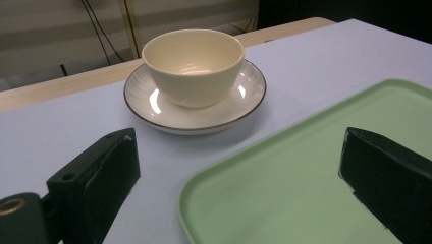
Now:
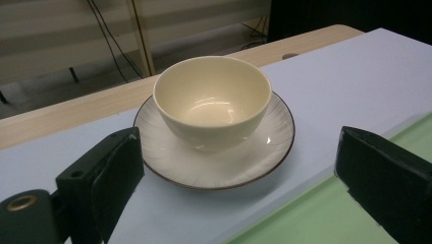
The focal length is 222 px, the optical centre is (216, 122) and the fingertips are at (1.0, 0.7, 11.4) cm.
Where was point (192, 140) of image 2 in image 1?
[177, 93]
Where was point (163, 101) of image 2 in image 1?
[151, 60]
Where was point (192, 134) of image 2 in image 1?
[175, 85]
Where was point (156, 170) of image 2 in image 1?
[146, 118]
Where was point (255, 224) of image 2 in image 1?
[229, 157]
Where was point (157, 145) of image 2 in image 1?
[147, 105]
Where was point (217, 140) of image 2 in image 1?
[198, 92]
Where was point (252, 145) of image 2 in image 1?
[230, 105]
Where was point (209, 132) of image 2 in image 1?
[190, 81]
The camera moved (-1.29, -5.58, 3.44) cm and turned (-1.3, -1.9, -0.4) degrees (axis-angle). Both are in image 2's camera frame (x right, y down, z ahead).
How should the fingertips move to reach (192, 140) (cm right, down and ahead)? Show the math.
Match in image 1: (177, 93)
Lens distortion: small
With the camera's turn undone = (177, 93) rotated by (1.3, 1.9, 0.4) degrees = (185, 88)
Shift in y = 88 − 140 = -52 px
Pixels from centre = 88 − 122 = -34 px
Depth = (focal length × move down − pixels from centre × move ahead) ÷ shift = (222 × (-5.58) − (-34) × 3.44) ÷ (-52) = (-1238.76 − (-116.96)) ÷ (-52) = -1121.8 ÷ (-52) = 21.6 cm
Right of the camera = (x − centre x) × depth ÷ focal length = (192 − 216) × 21.6 ÷ 222 = -2.3 cm
Down from the camera = (y − centre y) × depth ÷ focal length = (140 − 122) × 21.6 ÷ 222 = 1.8 cm
Offset = (right, down, depth) − fingertips = (-2.3, 1.8, 21.6) − (1.0, 0.7, 11.4) = (-3.3, 1.1, 10.2) cm
Is that point where the fingertips would close? no
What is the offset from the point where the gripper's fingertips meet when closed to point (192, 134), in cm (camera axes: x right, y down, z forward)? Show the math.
Match in image 1: (175, 85)
Lens distortion: small
With the camera's turn undone = (175, 85) rotated by (1.3, 1.9, 0.4) degrees = (183, 80)
Shift in y = 80 − 134 = -54 px
Pixels from centre = 80 − 122 = -42 px
Depth = (focal length × move down − pixels from centre × move ahead) ÷ shift = (222 × (-5.58) − (-42) × 3.44) ÷ (-54) = (-1238.76 − (-144.48)) ÷ (-54) = -1094.28 ÷ (-54) = 20.3 cm
Right of the camera = (x − centre x) × depth ÷ focal length = (192 − 216) × 20.3 ÷ 222 = -2.2 cm
Down from the camera = (y − centre y) × depth ÷ focal length = (134 − 122) × 20.3 ÷ 222 = 1.1 cm
Offset = (right, down, depth) − fingertips = (-2.2, 1.1, 20.3) − (1.0, 0.7, 11.4) = (-3.2, 0.4, 8.9) cm
Is that point where the fingertips would close? no
